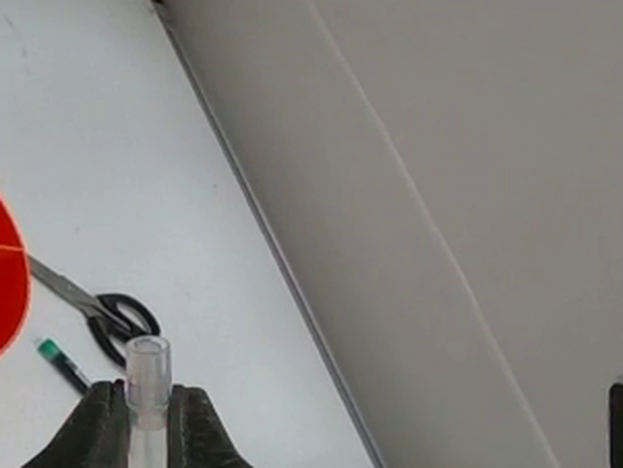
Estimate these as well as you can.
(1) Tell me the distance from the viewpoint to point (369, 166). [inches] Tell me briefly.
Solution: Point (369, 166) sits about 35.5 inches away.
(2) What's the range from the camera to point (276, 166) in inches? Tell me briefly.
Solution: Looks like 37.5 inches.
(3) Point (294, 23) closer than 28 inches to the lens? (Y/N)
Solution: N
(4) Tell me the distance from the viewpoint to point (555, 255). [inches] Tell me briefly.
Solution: Estimated at 32.1 inches.
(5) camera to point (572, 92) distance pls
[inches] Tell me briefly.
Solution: The depth is 31.9 inches.
